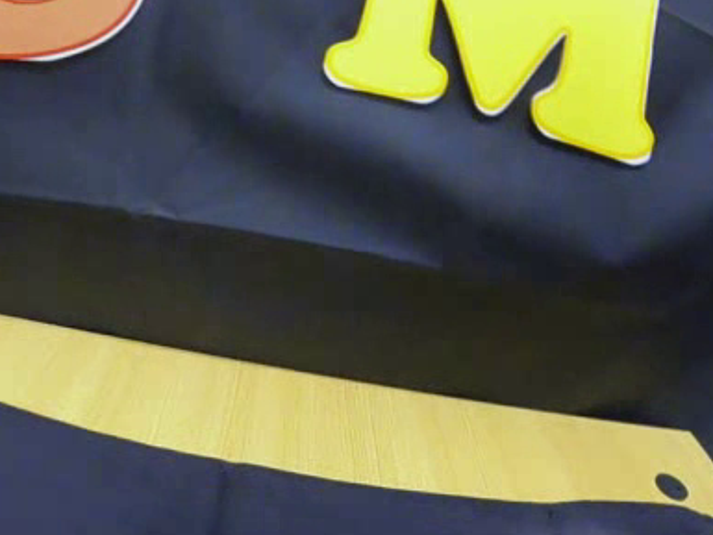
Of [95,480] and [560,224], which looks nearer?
[95,480]

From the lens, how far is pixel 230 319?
0.616 m

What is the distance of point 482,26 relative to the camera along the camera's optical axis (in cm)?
50.7

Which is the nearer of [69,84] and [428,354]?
[69,84]

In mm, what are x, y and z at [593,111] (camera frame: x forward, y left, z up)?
(545, -246, 176)

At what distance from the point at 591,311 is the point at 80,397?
1.831 feet

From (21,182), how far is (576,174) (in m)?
0.553

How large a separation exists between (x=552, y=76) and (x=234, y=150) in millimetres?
320

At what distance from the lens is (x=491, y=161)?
558mm

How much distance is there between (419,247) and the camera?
0.588m

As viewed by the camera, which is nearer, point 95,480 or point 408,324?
point 95,480

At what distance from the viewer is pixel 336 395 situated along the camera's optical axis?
655 millimetres

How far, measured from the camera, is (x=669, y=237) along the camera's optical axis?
59.1 cm

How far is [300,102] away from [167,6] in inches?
6.19

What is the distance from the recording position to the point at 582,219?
58.9cm

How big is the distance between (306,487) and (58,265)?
36.1cm

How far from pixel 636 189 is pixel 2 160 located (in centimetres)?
64.4

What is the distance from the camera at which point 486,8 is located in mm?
501

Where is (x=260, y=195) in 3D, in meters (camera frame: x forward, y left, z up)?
(0.549, 0.088, 0.078)

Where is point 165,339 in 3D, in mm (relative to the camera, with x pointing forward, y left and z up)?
(632, 212, -91)

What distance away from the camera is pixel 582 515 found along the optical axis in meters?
0.510
